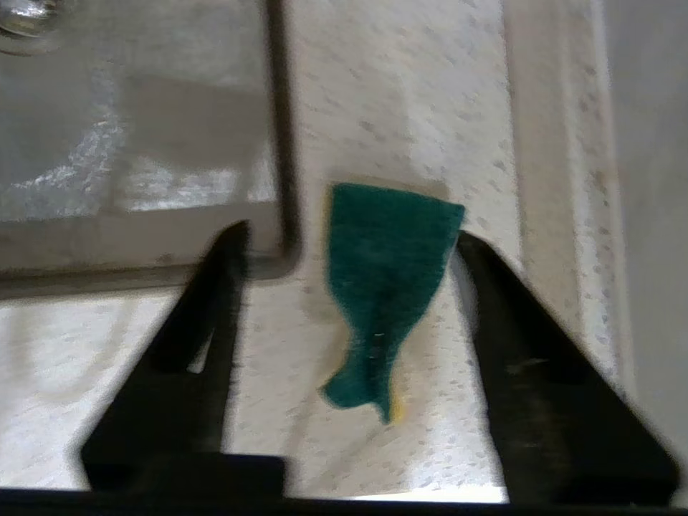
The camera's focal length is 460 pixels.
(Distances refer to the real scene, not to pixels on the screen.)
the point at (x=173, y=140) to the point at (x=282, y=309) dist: 0.10 m
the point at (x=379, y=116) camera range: 0.25 m
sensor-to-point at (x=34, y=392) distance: 0.21 m
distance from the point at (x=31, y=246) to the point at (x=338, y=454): 0.19 m
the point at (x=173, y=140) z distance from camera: 0.23 m
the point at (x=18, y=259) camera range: 0.22 m
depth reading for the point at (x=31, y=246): 0.22 m
